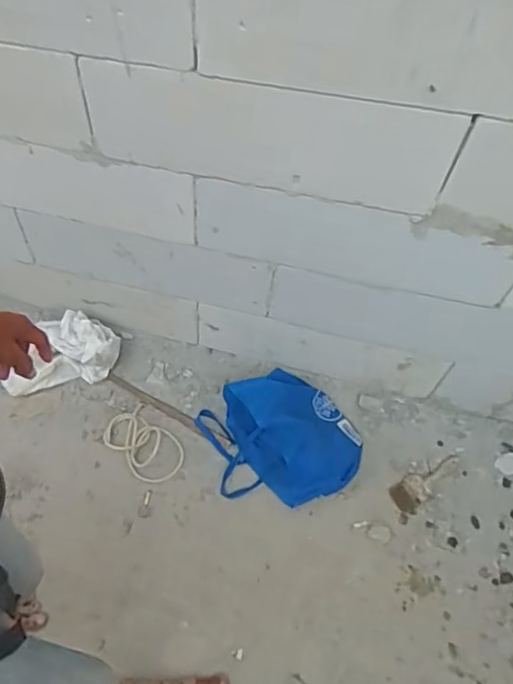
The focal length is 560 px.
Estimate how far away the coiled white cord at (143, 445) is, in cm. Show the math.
Edges: (113, 417), (174, 477)
Physical span across the line of sight ≈ 21.1 cm
Span in the image = √((174 - 113)² + (477 - 417)²) = 86 px
Depth = focal length · physical span / span in the image = 560 · 21.1 / 86 = 137.4 cm
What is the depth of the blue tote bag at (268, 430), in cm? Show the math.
Edges: (202, 435), (359, 435)
Physical span across the line of sight ≈ 37.2 cm
Span in the image = 359 - 202 = 157 px
Depth = focal length · physical span / span in the image = 560 · 37.2 / 157 = 132.7 cm
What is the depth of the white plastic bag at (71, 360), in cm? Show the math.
Edges: (1, 381), (118, 360)
Physical span across the line of sight ≈ 31.4 cm
Span in the image = √((118 - 1)² + (381 - 360)²) = 119 px
Depth = focal length · physical span / span in the image = 560 · 31.4 / 119 = 147.8 cm
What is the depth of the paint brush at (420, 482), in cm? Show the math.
Edges: (452, 453), (403, 514)
Physical span across the line of sight ≈ 18.4 cm
Span in the image = √((452 - 403)² + (514 - 453)²) = 78 px
Depth = focal length · physical span / span in the image = 560 · 18.4 / 78 = 132.1 cm
